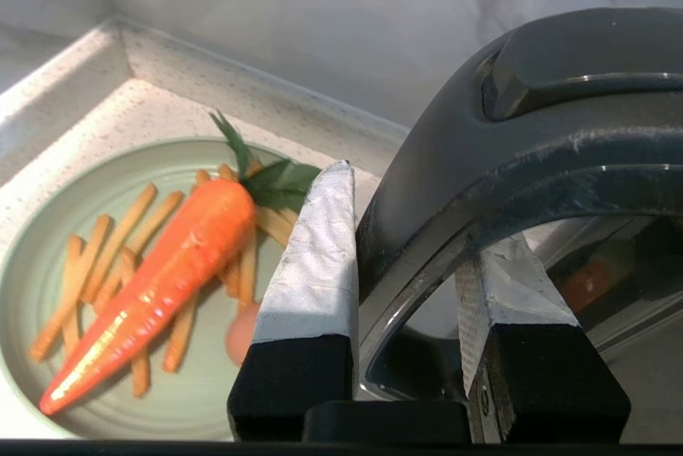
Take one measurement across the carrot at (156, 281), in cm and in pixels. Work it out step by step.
Actual span ≈ 16.7 cm
Opposite edges: (55, 376), (288, 160)
Apparent span = √((288 − 55)² + (376 − 160)²) = 318 px
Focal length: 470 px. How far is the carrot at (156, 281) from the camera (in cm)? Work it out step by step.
Depth = focal length × actual span / apparent span = 470 × 16.7 / 318 = 24.7 cm
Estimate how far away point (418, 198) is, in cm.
10.0
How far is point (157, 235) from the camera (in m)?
0.30
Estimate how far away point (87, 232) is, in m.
0.30
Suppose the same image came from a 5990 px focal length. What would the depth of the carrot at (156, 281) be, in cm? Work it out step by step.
Depth = focal length × actual span / apparent span = 5990 × 16.7 / 318 = 314.6 cm
